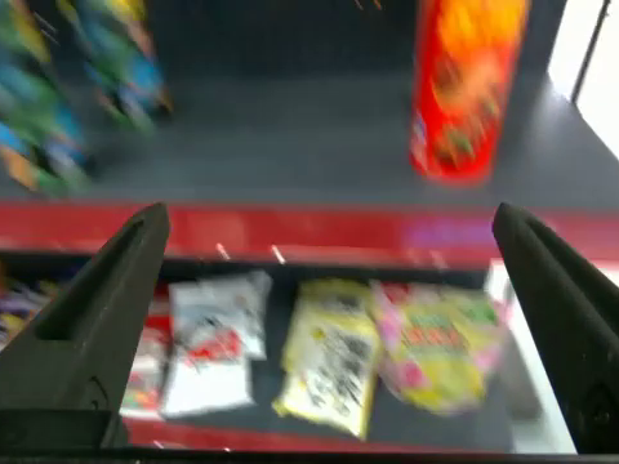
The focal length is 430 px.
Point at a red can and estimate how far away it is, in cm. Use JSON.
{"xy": [471, 30], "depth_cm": 26.0}
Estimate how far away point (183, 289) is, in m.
0.767
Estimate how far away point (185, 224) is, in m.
0.342
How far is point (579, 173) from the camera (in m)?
0.332
